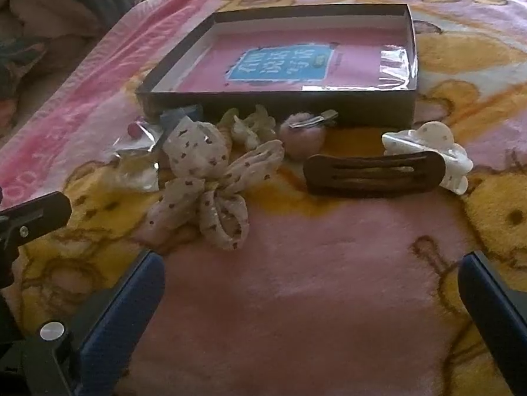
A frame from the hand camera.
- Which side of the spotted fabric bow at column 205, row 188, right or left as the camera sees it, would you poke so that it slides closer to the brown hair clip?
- left
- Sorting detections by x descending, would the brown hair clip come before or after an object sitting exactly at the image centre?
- before
